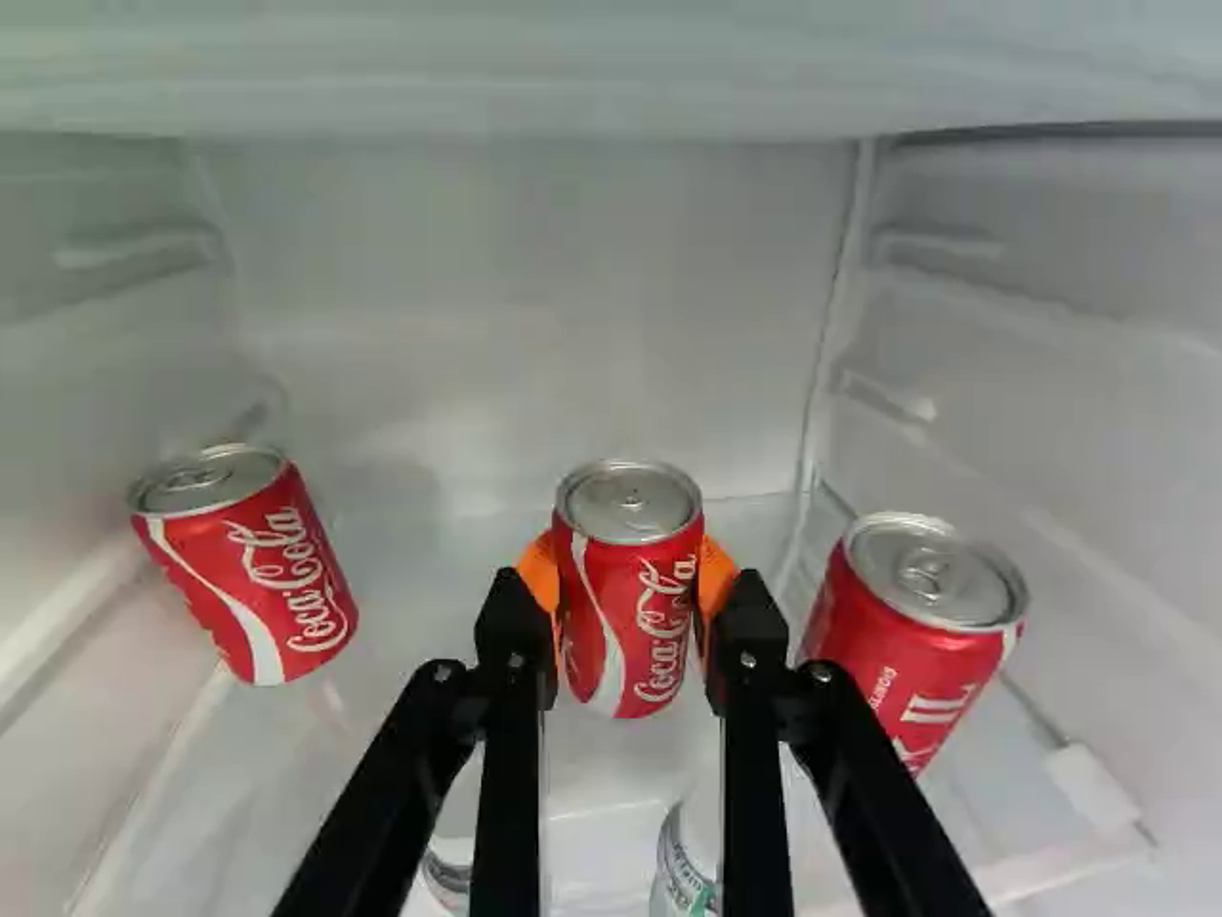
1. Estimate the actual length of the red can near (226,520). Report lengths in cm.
11.1 centimeters
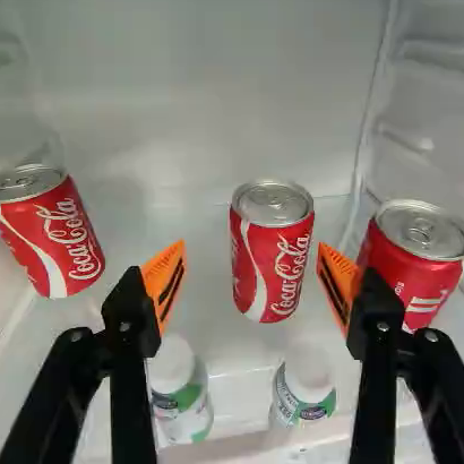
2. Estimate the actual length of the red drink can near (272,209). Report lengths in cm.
11.2 centimeters
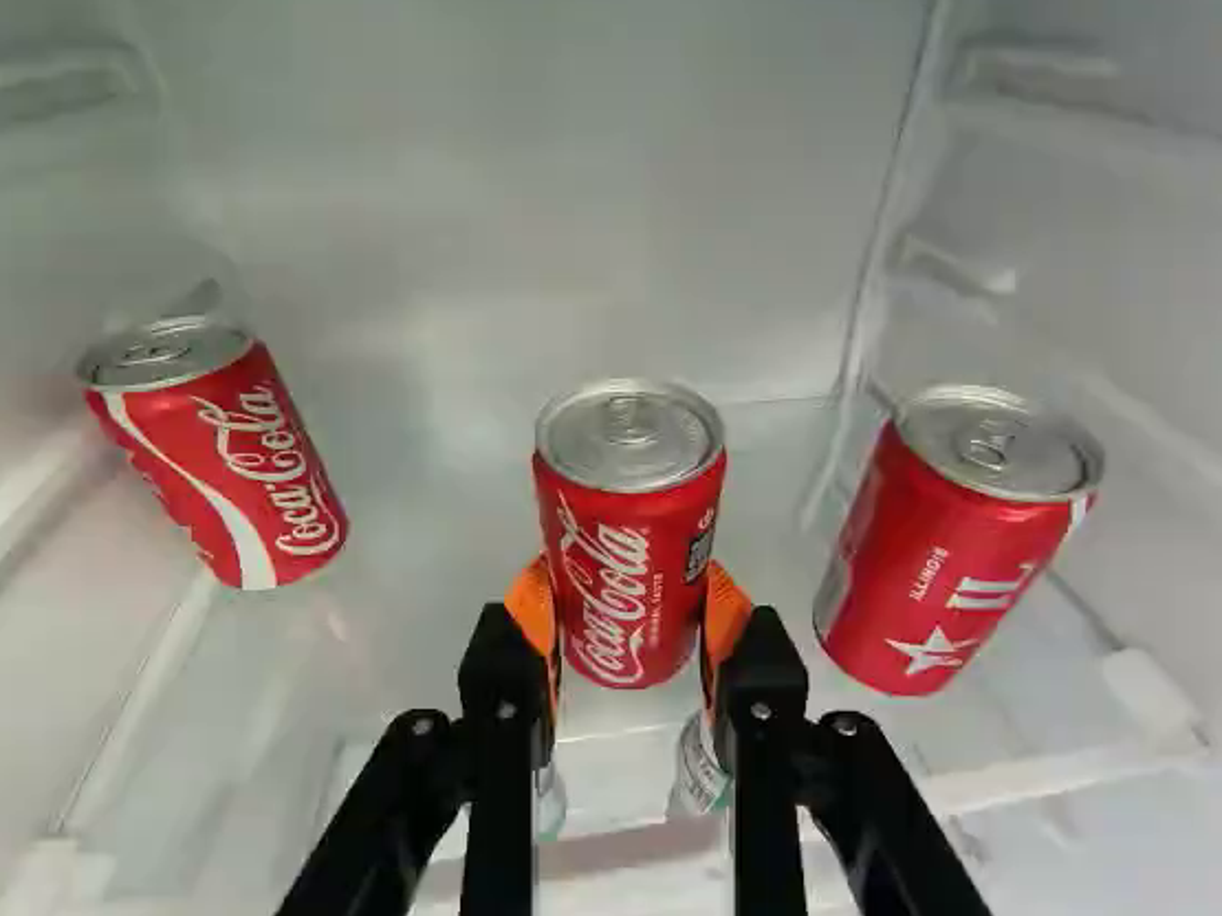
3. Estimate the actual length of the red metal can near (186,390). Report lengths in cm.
11.2 centimeters
